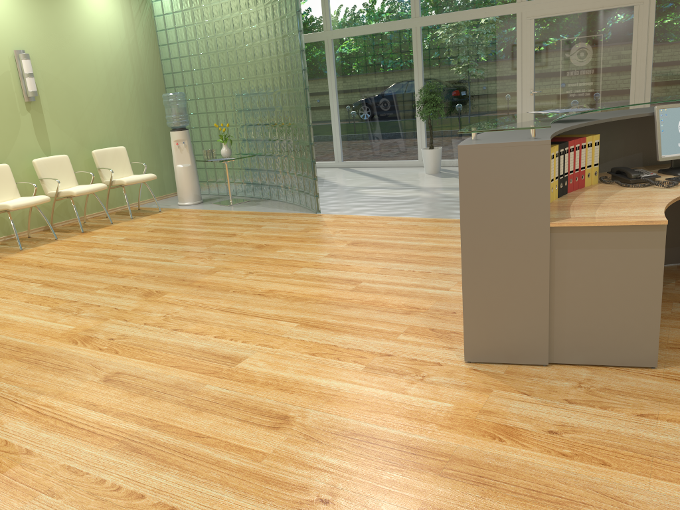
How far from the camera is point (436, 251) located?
4907 millimetres

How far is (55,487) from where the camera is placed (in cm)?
224

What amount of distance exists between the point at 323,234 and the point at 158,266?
1.60 meters

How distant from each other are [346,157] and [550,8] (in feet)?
13.3

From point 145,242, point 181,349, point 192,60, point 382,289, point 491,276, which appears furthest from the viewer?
point 192,60

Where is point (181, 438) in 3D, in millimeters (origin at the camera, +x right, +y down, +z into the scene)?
(-671, 778, 2496)

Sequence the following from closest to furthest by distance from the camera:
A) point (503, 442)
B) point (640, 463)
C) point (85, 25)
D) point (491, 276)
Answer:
1. point (640, 463)
2. point (503, 442)
3. point (491, 276)
4. point (85, 25)

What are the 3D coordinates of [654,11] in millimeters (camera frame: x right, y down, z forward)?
(4086, -3163, 7653)

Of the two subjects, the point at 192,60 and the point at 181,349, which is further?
the point at 192,60

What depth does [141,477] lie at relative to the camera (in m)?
2.26

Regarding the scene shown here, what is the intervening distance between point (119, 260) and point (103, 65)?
12.0ft

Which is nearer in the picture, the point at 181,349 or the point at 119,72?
the point at 181,349

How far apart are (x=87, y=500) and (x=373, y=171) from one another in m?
8.13

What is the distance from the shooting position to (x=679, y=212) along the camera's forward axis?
3.97m

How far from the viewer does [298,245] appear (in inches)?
216

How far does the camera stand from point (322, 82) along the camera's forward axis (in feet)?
34.2

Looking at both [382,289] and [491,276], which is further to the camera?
[382,289]

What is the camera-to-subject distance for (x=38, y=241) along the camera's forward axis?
668 cm

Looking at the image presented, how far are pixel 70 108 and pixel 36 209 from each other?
4.50ft

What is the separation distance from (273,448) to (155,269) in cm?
313

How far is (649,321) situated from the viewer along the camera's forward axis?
2.66 meters

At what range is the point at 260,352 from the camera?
326 centimetres

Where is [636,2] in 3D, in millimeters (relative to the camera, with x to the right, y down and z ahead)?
(3888, -3313, 7721)
